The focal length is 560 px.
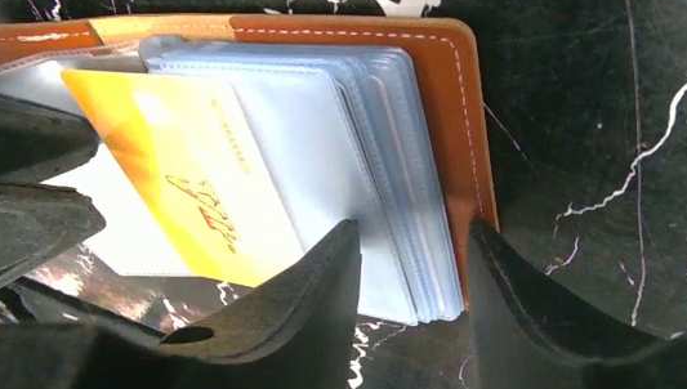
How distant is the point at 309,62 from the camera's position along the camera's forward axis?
0.386ft

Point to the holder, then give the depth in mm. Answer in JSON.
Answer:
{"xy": [451, 99], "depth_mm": 120}

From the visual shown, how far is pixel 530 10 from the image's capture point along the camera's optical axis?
0.10 meters

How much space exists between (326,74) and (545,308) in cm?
6.4

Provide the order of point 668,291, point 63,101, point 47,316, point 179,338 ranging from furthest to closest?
point 47,316 → point 63,101 → point 668,291 → point 179,338

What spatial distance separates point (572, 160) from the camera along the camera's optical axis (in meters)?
0.12

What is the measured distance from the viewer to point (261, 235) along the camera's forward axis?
0.565ft

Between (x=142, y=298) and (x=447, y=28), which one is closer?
(x=447, y=28)

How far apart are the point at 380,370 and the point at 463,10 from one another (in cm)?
18.0

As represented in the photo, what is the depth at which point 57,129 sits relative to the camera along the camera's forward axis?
166mm

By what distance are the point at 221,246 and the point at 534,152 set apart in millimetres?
107

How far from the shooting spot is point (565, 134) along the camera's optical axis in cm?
11.8

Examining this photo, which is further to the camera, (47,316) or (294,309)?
(47,316)

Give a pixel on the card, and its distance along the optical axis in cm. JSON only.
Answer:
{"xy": [187, 170], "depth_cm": 16.3}

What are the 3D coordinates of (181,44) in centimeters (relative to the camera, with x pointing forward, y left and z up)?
(14.0, 3.9, 3.7)

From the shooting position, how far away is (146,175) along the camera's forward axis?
0.569ft

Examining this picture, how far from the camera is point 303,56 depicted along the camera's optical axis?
0.392 feet

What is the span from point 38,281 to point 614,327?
34.2 centimetres

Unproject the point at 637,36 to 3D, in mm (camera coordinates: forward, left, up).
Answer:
(95, -54, 29)
